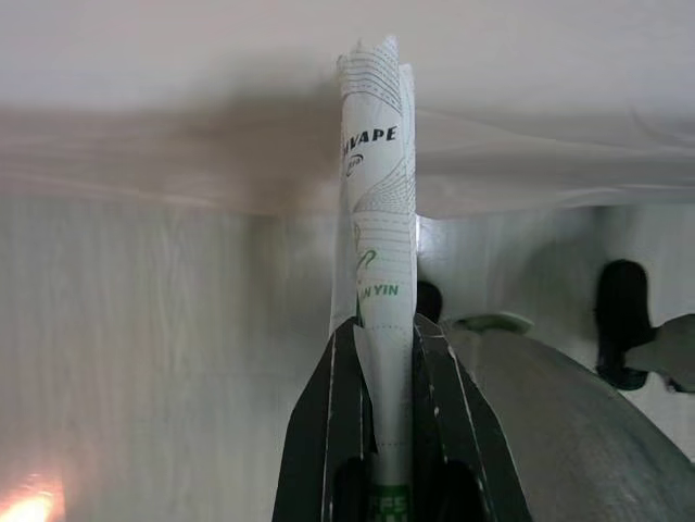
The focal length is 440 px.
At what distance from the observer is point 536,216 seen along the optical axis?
2.059 feet

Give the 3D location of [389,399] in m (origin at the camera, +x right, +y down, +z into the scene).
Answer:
(0.007, 0.025, 0.080)

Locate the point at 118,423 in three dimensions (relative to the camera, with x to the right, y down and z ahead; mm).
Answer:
(-363, 257, 688)

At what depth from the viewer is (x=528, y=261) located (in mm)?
639

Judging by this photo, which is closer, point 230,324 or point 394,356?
point 394,356

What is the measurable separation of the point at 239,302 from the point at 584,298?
50.9 cm

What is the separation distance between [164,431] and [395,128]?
28.38 inches

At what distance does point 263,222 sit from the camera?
0.634 m

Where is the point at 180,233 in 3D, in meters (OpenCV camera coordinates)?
(-0.246, -0.038, 0.638)

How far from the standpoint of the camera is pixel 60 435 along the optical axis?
2.278 ft

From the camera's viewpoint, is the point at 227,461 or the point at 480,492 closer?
the point at 480,492

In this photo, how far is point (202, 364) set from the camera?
66.8cm

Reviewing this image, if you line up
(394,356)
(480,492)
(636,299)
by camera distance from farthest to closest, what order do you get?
(636,299) → (394,356) → (480,492)

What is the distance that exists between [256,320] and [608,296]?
1.696ft

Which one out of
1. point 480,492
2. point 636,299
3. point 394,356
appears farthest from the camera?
point 636,299

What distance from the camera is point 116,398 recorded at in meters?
0.681

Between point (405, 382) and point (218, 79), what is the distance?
0.161 m

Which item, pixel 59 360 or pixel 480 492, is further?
pixel 59 360

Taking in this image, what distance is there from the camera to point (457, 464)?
2.54 inches

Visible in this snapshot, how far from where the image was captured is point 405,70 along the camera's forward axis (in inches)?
4.48

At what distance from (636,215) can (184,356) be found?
27.37 inches

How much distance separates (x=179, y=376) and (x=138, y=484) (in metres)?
0.200

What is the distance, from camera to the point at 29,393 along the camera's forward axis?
685mm
